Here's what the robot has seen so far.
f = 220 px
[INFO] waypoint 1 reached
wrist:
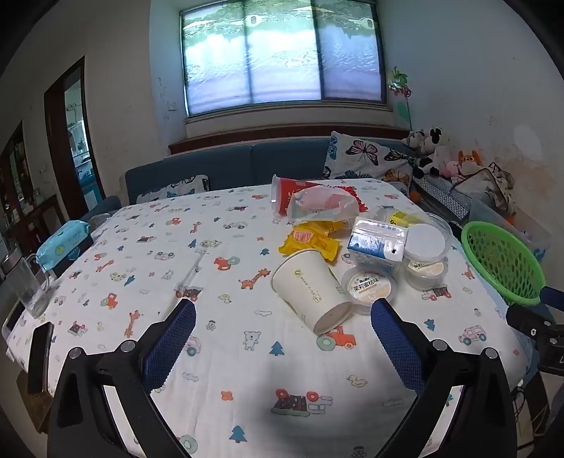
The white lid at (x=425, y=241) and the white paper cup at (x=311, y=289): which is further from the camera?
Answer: The white lid
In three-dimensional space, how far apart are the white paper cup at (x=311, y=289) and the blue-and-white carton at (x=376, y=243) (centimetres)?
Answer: 8.6 cm
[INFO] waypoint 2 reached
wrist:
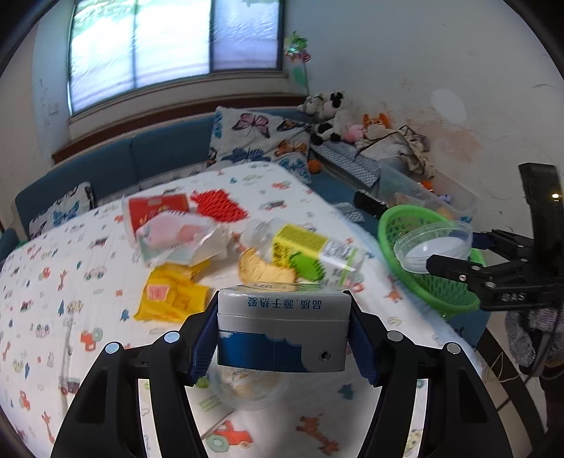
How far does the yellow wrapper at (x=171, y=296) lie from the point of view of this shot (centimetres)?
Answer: 22.5 cm
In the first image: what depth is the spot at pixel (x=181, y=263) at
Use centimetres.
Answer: 36.8 cm
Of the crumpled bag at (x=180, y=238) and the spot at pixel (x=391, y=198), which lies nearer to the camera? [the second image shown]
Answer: The crumpled bag at (x=180, y=238)
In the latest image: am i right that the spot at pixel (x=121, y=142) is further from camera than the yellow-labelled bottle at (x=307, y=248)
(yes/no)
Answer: Yes
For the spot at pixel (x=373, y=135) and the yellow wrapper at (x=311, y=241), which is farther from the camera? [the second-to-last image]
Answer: The spot at pixel (x=373, y=135)
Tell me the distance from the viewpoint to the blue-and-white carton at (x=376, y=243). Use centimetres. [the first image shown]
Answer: 22.0 cm
